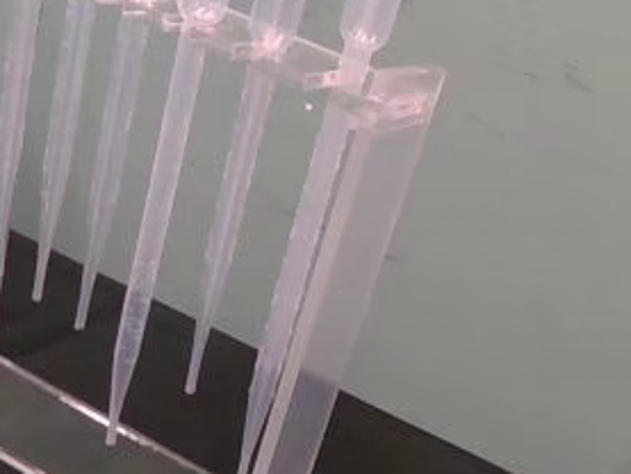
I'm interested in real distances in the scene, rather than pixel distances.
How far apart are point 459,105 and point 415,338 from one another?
0.619 ft

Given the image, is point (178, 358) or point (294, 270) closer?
point (294, 270)

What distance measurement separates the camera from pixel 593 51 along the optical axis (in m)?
0.615

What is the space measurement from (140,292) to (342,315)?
0.070 metres

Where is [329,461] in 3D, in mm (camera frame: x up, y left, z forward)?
(-101, -6, 396)

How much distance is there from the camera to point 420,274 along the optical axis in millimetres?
709

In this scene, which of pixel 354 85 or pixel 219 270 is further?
pixel 219 270

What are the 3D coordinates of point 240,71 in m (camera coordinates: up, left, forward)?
(0.129, 0.057, 0.737)

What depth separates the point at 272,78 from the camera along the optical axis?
264mm

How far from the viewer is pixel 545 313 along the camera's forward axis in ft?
2.196

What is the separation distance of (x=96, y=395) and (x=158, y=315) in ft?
0.278

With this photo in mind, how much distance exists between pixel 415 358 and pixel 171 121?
482 millimetres

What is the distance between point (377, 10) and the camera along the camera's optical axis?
9.96 inches

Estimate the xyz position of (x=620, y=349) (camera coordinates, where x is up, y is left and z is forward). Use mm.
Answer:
(-84, -229, 649)

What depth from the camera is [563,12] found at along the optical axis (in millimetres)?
619

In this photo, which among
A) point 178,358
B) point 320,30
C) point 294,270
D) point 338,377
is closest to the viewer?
point 294,270

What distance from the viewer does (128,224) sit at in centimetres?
74.0

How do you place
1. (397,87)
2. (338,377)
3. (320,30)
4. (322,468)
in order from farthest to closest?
(320,30)
(322,468)
(338,377)
(397,87)

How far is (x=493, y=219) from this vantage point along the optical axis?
67.2cm

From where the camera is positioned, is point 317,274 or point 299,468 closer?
point 317,274

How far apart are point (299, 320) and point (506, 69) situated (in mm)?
430

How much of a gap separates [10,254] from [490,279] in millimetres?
353

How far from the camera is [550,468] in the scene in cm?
69.3
